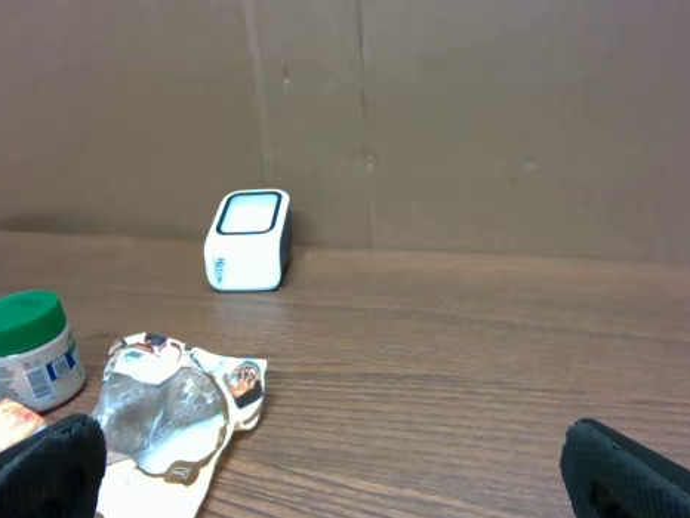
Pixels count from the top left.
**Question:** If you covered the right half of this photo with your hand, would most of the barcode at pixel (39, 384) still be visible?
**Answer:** yes

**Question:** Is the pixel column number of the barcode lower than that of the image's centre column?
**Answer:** yes

